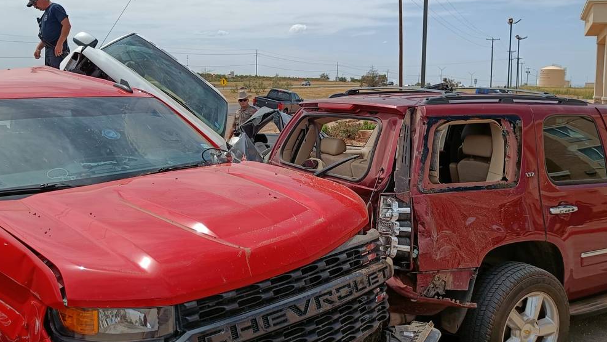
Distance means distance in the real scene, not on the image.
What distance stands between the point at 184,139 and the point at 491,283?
220 centimetres

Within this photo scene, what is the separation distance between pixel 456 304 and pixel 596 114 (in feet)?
6.75

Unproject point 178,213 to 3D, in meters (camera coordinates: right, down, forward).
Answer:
(-0.55, 0.19, 2.56)

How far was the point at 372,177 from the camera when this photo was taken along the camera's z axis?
12.4 ft

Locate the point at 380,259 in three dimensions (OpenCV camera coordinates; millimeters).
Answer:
(388, 444, 2969)

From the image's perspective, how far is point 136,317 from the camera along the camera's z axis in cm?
209

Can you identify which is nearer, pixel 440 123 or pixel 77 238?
pixel 77 238

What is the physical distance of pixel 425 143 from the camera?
367 cm

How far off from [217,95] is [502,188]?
161 inches

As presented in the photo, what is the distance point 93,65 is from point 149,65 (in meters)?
0.71

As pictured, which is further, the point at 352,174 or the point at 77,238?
the point at 352,174

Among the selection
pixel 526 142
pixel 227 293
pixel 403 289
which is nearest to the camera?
pixel 227 293

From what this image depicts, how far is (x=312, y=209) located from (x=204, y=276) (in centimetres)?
77

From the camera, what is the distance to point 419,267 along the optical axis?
3463 mm

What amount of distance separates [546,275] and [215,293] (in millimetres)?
2536

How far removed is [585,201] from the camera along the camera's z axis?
418 cm

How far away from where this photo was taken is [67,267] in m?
2.07

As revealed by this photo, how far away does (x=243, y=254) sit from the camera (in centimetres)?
229

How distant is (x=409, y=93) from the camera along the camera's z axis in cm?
484

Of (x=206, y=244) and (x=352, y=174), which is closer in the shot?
(x=206, y=244)

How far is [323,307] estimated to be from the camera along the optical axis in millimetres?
2503

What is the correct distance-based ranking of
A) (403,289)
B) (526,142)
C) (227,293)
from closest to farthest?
(227,293)
(403,289)
(526,142)

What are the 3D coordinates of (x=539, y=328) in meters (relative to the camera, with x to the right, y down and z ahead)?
(1.54, 1.03, 3.85)
